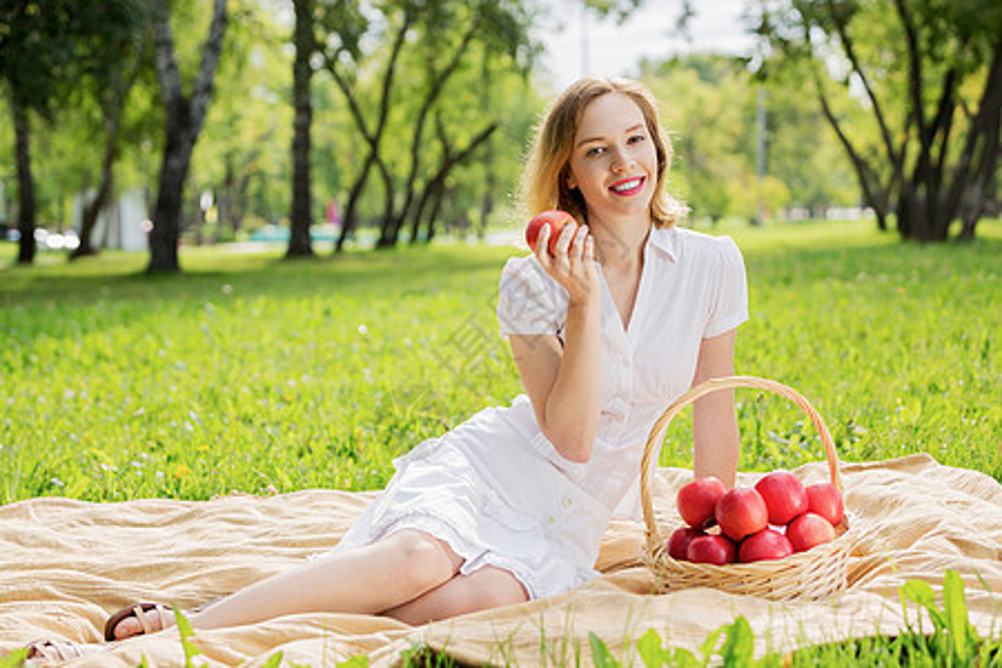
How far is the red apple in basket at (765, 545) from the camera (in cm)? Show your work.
Endpoints: (737, 550), (791, 544)
Real size ≈ 15.0 cm
Apparent size = √((791 - 737)² + (550 - 544)²) = 54 px
Focal length ≈ 1080 px
Depth = focal length · real size / apparent size = 1080 · 15.0 / 54 = 300.0 cm
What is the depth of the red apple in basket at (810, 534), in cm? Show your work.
Endpoints: (789, 541), (832, 525)
Real size ≈ 13.1 cm
Apparent size = √((832 - 789)² + (541 - 525)²) = 46 px
Depth = focal length · real size / apparent size = 1080 · 13.1 / 46 = 307.6 cm
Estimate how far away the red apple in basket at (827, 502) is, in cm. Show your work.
Endpoints: (832, 483), (832, 525)
Real size ≈ 12.4 cm
Apparent size = 525 - 483 = 42 px
Depth = focal length · real size / apparent size = 1080 · 12.4 / 42 = 318.9 cm
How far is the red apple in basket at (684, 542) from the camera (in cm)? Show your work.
Endpoints: (693, 528), (673, 558)
Real size ≈ 10.7 cm
Apparent size = √((693 - 673)² + (558 - 528)²) = 36 px
Depth = focal length · real size / apparent size = 1080 · 10.7 / 36 = 321.0 cm
